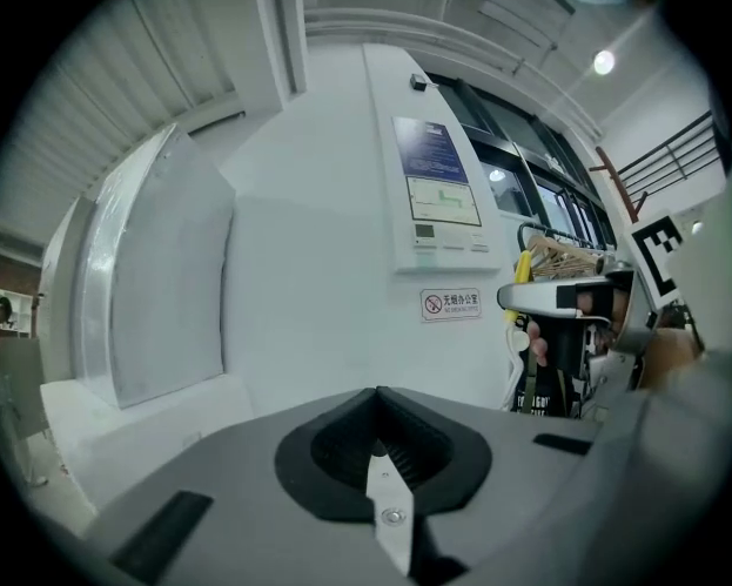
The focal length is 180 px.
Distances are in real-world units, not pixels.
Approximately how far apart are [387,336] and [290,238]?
46.8 cm

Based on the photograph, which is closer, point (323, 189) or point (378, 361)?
point (378, 361)

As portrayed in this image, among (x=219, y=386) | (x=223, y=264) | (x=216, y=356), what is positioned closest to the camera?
(x=219, y=386)

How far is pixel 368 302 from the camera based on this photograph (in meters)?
0.570

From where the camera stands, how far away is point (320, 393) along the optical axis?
0.502 metres

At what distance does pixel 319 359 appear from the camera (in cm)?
52.3

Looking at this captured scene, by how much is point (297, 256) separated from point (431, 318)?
0.502m

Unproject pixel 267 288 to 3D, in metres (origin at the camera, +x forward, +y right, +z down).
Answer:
(0.547, -0.327, -0.016)

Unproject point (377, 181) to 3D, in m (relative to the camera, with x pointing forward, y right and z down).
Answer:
(0.654, 0.045, -0.456)

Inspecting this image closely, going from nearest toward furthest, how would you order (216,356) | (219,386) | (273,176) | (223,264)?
(219,386) → (216,356) → (223,264) → (273,176)

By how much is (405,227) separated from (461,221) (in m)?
0.232

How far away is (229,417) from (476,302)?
2.902 ft

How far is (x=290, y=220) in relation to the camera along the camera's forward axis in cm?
59.7

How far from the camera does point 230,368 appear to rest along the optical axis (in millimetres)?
484

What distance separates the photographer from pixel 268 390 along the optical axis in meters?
0.485

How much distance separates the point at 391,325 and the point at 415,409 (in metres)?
0.496

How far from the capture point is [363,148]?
0.685m

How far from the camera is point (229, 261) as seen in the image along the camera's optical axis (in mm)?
548

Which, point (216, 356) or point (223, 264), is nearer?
point (216, 356)

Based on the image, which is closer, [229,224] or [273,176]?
[229,224]

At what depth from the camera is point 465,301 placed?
1.964 ft

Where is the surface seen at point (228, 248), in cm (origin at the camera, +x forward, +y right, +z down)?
(55.5, -50.7, -16.6)

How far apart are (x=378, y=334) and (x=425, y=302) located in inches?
7.66
